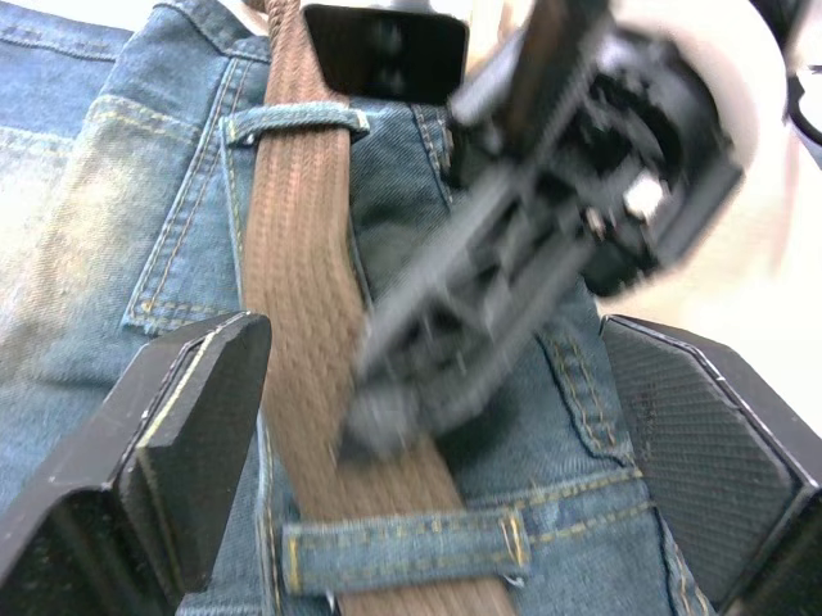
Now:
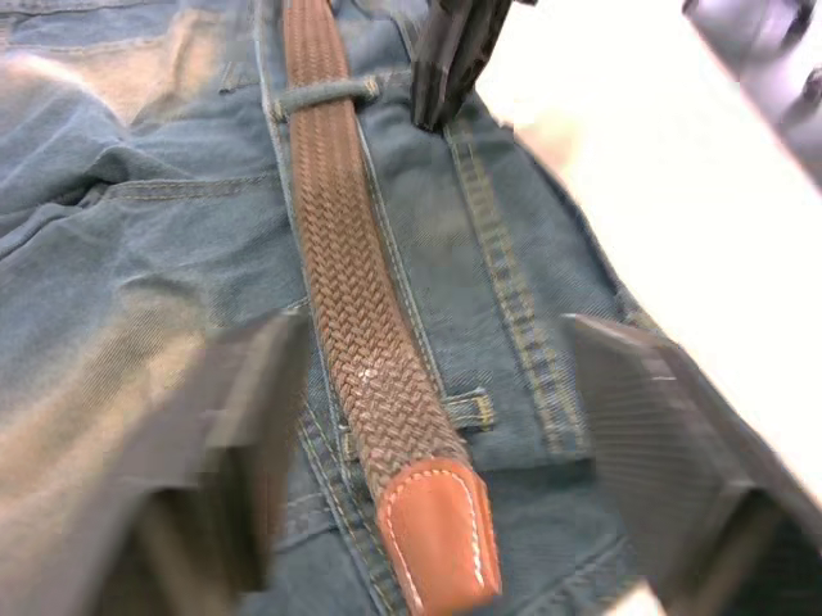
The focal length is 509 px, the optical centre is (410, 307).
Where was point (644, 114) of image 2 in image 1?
hidden
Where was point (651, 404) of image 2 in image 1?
on the gripper
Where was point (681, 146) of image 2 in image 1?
hidden
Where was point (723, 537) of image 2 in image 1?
on the gripper
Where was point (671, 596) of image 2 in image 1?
on the gripper
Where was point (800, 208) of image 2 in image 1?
out of view
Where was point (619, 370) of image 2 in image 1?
on the gripper
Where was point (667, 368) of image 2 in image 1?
on the gripper
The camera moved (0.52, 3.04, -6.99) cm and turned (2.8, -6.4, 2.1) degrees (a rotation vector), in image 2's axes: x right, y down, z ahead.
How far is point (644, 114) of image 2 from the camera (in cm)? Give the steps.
Match in image 1: hidden, so can't triangulate
Depth ≈ 36.3 cm
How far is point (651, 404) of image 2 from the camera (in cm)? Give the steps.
Match in image 1: it moves with the camera, so can't triangulate
Depth ≈ 7.2 cm
